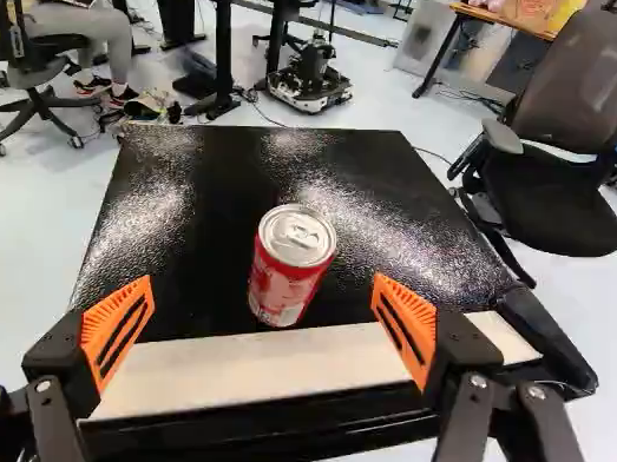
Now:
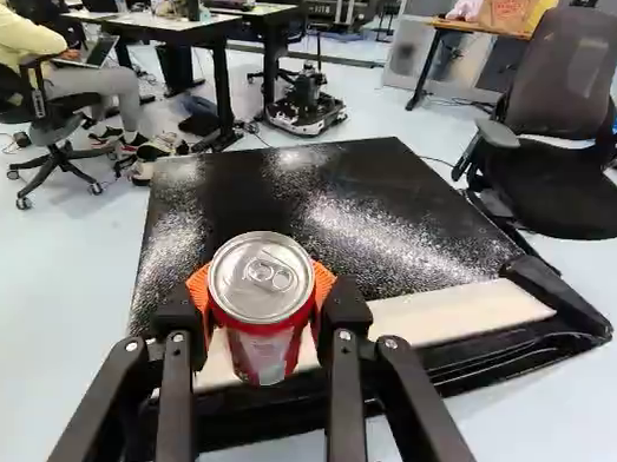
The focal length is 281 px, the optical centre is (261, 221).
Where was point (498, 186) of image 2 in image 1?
[492, 191]
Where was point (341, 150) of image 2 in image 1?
[339, 139]
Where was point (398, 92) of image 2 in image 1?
[407, 77]
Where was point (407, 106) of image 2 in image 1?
[414, 93]
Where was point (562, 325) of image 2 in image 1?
[546, 373]
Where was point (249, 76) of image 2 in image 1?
[254, 38]
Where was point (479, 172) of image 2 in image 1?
[476, 174]
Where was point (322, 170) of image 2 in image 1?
[315, 160]
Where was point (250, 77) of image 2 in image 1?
[255, 39]
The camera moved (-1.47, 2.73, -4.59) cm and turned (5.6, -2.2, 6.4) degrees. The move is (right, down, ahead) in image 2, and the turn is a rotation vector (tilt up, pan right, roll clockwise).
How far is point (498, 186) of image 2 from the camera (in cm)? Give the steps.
In image 1: (492, 191)
Lens distortion: small
Corrected for the turn = (492, 191) rotated by (-5.6, 2.2, -6.4) degrees = (505, 191)
Disparity in x = 505 − 498 = 7 px, too small to triangulate
Estimated depth ≈ 106.8 cm
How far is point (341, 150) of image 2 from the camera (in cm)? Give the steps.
In image 1: (339, 139)
Lens distortion: small
Corrected for the turn = (339, 139) rotated by (-5.6, 2.2, -6.4) degrees = (341, 159)
Disparity in y = 159 − 150 = 9 px, too small to triangulate
Estimated depth ≈ 52.4 cm
